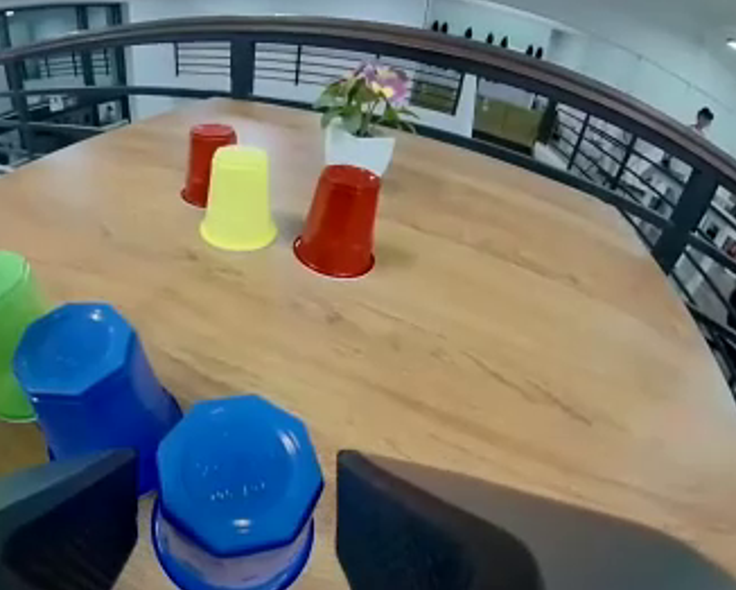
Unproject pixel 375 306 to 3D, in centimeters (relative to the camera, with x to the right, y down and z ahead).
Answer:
(0.6, 0.9, 27.7)

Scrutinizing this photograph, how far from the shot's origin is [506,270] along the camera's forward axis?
0.382m

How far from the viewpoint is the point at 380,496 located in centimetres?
7.2

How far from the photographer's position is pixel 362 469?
82mm

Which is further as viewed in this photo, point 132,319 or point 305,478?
point 132,319

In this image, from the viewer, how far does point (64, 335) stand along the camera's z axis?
0.091 m

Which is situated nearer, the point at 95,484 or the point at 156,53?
the point at 95,484

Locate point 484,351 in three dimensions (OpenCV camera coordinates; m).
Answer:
(0.089, 0.042, 0.273)

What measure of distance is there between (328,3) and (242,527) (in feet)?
20.570

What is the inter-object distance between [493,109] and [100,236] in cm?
619.2

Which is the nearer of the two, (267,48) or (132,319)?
(132,319)

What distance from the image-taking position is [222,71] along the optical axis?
197.90 inches

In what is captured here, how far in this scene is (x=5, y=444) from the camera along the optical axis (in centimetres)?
10.2

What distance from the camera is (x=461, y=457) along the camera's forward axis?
0.198m

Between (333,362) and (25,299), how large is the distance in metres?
0.180

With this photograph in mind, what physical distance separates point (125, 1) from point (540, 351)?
7.362 meters

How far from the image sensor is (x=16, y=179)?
28.1cm

